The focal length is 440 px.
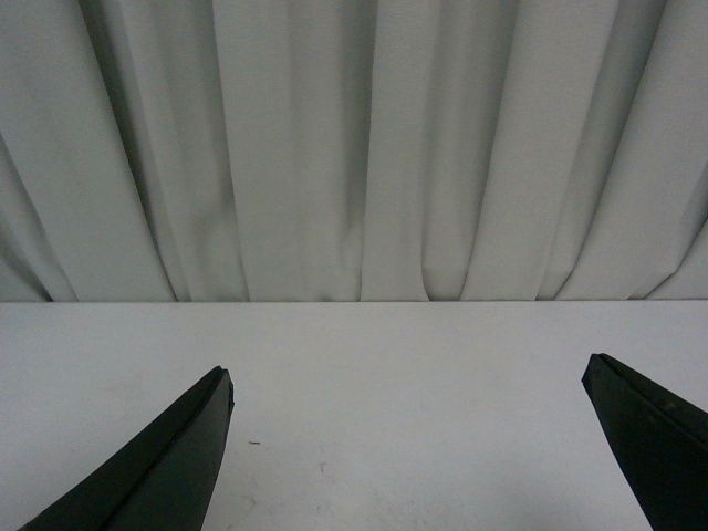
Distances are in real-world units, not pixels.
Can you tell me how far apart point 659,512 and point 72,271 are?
2.001ft

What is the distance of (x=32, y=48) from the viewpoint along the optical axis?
388mm

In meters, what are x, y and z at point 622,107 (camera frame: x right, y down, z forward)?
(0.259, -0.157, 0.421)

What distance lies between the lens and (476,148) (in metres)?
0.45

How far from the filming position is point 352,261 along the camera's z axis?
525 mm

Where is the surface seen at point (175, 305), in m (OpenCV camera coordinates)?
(-0.232, 0.045, 0.568)

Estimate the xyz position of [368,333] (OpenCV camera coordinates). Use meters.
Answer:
(0.017, 0.074, 0.520)

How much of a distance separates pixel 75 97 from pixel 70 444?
1.052ft

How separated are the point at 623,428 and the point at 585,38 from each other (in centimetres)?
38.0

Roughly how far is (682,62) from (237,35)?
380 millimetres

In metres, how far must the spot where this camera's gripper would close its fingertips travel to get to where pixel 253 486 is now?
0.31

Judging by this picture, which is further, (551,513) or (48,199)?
(48,199)

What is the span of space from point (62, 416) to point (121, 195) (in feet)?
0.75

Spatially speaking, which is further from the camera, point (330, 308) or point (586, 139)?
point (330, 308)

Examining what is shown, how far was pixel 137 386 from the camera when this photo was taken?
45.2 centimetres

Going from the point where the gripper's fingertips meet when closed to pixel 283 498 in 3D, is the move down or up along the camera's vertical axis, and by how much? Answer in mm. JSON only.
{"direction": "down", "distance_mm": 158}

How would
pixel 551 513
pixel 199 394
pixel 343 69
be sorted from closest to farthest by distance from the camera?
pixel 199 394
pixel 551 513
pixel 343 69

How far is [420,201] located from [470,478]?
0.872ft

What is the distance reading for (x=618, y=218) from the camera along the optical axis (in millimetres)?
471

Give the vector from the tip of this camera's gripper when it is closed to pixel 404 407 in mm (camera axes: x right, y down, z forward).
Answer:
(40, 110, 326)

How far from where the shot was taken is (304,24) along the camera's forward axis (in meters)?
0.37

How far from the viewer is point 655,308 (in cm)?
55.8

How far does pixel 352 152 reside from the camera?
0.45 meters

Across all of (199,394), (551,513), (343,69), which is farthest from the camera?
(343,69)

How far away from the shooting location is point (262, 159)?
43.6cm

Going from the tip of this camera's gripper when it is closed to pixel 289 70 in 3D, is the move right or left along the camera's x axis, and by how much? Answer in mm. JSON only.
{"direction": "left", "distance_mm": 65}

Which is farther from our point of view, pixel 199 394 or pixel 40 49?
pixel 40 49
